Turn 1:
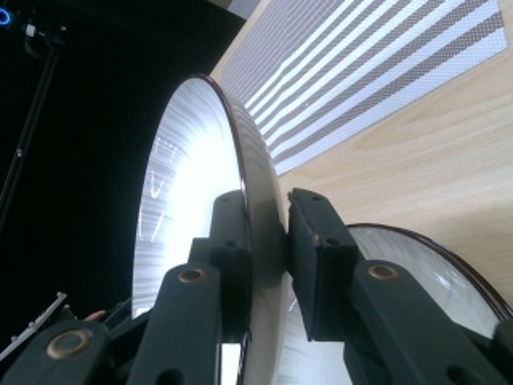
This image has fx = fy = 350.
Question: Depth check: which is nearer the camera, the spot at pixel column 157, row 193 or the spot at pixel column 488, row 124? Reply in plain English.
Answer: The spot at pixel column 488, row 124 is nearer.

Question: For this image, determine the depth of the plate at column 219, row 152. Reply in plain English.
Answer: Roughly 19.9cm from the viewpoint.

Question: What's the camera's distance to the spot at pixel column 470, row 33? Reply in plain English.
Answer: Looks like 21.9cm.

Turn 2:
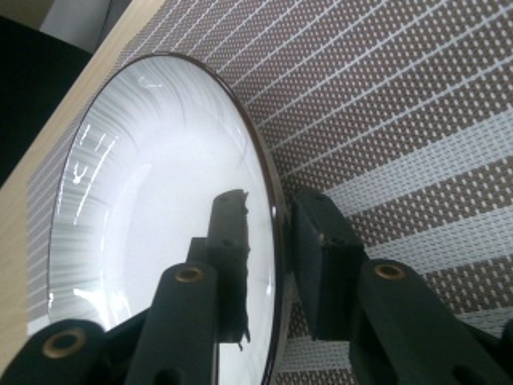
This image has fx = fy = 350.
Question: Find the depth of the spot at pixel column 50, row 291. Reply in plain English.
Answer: Approximately 20.7cm.

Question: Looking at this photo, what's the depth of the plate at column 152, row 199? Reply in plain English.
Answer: About 18.9cm.

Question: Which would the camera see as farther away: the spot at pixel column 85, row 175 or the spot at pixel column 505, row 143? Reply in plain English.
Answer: The spot at pixel column 85, row 175, I'd say.

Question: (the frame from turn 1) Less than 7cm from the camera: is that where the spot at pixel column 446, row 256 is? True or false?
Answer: False.

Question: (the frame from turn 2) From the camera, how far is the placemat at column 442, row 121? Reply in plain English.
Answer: Roughly 10.1cm from the viewpoint.

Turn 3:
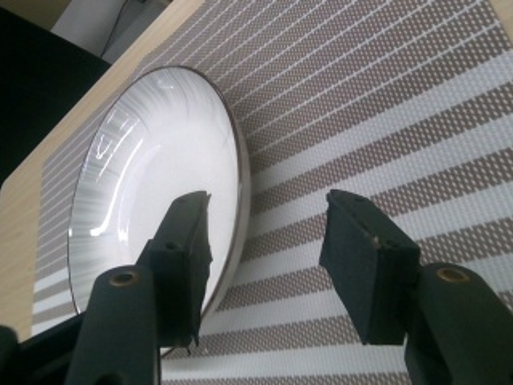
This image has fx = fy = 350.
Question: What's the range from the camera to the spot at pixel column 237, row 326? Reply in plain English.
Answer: I'd say 18.6cm.

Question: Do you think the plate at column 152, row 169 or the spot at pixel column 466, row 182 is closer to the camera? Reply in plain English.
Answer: The spot at pixel column 466, row 182 is in front.

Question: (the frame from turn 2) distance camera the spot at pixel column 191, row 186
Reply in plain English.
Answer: Approximately 16.9cm.

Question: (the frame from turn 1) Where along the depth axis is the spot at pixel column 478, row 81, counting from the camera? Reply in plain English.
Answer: Depth: 20.8cm.

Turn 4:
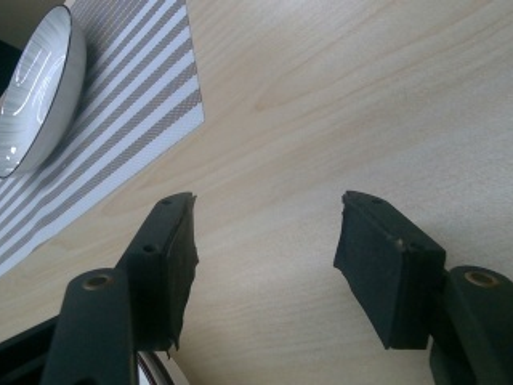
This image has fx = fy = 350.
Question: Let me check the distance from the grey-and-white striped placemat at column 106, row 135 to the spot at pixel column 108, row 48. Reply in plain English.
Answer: My estimate is 9.3cm.

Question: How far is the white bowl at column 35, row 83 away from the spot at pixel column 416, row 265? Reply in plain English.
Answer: Best guess: 44.3cm.

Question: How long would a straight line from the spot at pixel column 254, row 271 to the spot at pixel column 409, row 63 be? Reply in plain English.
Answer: My estimate is 10.4cm.

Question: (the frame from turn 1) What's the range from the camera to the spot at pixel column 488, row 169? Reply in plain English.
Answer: 19.3cm, roughly.

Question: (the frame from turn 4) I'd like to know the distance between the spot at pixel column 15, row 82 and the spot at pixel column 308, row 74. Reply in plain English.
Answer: About 38.9cm, straight-line.

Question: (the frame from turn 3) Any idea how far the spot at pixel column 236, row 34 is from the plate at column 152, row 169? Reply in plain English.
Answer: It's about 11.1cm.

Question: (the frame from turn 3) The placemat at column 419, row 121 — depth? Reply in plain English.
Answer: Estimated at 14.6cm.

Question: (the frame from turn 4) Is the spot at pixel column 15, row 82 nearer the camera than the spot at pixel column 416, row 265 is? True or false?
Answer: False.

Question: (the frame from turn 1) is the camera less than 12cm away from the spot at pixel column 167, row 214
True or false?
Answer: False.

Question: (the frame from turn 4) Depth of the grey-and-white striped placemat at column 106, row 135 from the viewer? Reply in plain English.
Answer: The camera is 26.9cm from the grey-and-white striped placemat at column 106, row 135.

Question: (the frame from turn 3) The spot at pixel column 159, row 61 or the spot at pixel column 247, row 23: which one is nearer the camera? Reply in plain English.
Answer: The spot at pixel column 247, row 23 is closest.

